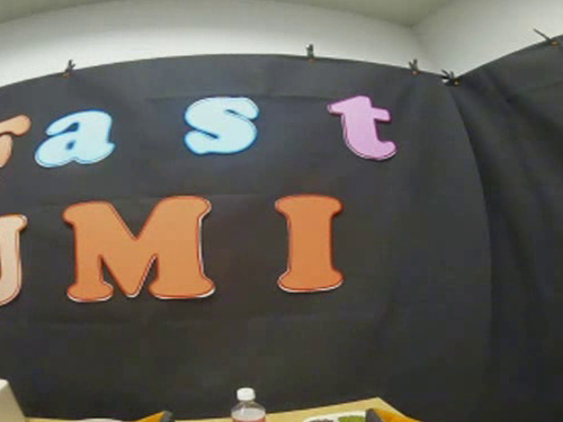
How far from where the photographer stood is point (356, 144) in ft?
3.036

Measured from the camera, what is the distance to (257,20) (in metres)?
1.064

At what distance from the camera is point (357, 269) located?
2.816ft

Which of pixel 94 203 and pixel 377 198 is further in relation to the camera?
pixel 377 198

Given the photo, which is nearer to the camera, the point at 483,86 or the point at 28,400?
the point at 28,400

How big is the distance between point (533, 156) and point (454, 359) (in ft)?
2.173

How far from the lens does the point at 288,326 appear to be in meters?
0.803

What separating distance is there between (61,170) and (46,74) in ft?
1.215

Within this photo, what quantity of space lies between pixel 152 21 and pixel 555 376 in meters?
1.604

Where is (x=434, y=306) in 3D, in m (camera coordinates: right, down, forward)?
(0.401, 0.265, 0.870)

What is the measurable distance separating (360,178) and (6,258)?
2.971ft

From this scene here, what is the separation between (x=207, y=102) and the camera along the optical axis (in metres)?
0.874

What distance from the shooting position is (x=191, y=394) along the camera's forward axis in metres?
0.729

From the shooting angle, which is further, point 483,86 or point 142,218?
point 483,86

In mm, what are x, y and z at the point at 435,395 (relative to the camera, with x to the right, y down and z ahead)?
(437, 549, 824)

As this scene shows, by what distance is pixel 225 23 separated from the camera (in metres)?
1.039

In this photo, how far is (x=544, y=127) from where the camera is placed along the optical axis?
0.757 metres

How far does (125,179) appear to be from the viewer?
0.804 meters

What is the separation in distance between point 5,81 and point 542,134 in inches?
59.90

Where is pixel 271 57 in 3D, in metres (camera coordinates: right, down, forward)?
(-0.018, -0.488, 0.935)

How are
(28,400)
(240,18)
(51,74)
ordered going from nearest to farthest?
1. (28,400)
2. (51,74)
3. (240,18)

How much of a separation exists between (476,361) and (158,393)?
86.8 centimetres

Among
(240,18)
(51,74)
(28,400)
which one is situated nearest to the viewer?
(28,400)
